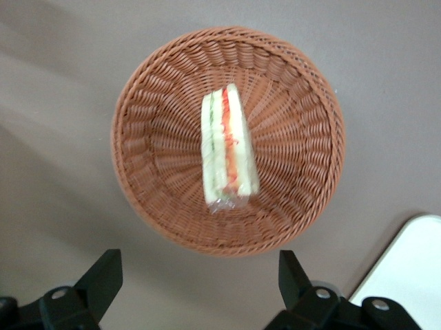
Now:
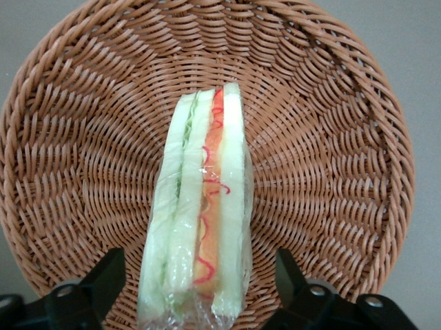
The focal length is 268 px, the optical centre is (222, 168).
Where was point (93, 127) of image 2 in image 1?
[155, 124]
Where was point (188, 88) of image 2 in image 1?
[206, 90]
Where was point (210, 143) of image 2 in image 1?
[224, 120]
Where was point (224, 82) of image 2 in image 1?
[227, 83]
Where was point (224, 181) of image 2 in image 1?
[235, 138]
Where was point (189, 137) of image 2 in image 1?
[213, 119]
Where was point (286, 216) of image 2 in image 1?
[279, 156]
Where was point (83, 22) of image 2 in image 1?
[146, 69]
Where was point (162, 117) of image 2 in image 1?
[194, 111]
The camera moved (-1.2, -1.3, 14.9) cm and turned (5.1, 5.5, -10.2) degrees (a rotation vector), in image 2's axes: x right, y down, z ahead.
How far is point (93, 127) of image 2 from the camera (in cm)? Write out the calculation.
Same point in image 1: (155, 124)
Lens distortion: small
Corrected for the turn = (155, 124) rotated by (-5.1, -5.5, 10.2) degrees = (135, 134)
Parallax in x = 135 - 93 = 42 px
Pixels from centre = 135 - 222 = -87 px
Depth = (focal length × move right - pixels from centre × move ahead) / parallax = (268 × (-1.2) - (-87) × 14.9) / 42 = (-321.6 - (-1296.3)) / 42 = 974.7 / 42 = 23.2 cm
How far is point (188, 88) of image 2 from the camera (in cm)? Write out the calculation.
Same point in image 1: (206, 90)
Lens distortion: small
Corrected for the turn = (206, 90) rotated by (-5.1, -5.5, 10.2) degrees = (193, 111)
Parallax in y = 111 - 88 = 23 px
Pixels from centre = 111 - 168 = -57 px
Depth = (focal length × move down - pixels from centre × move ahead) / parallax = (268 × (-1.3) - (-57) × 14.9) / 23 = (-348.4 - (-849.3)) / 23 = 500.9 / 23 = 21.8 cm
